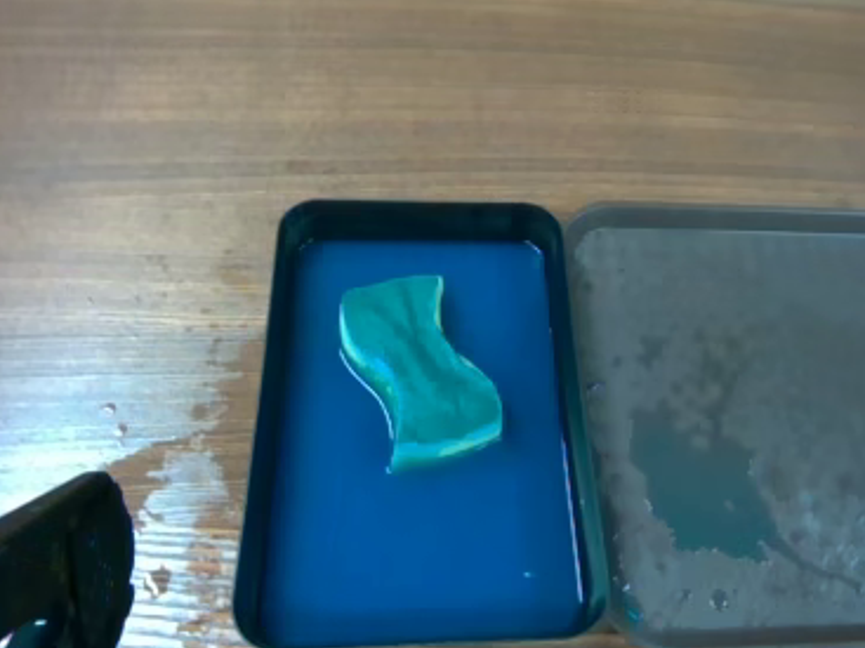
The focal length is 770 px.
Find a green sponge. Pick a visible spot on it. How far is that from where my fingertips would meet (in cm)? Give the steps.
Where the fingertips would meet: pixel (504, 513), depth ≈ 9.5 cm
Green sponge: pixel (434, 392), depth ≈ 45.0 cm
Ahead = object depth - fingertip depth = 45.0 - 9.5 = 35.5 cm
Right of the fingertips ≈ -4.4 cm
Down from the fingertips ≈ 5.4 cm
Distance = √(ahead² + right² + down²) = √(35.5² + (-4.4)² + 5.4²) = 36.2 cm
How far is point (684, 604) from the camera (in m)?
0.42
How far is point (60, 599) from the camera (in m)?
0.08
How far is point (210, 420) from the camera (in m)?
0.46
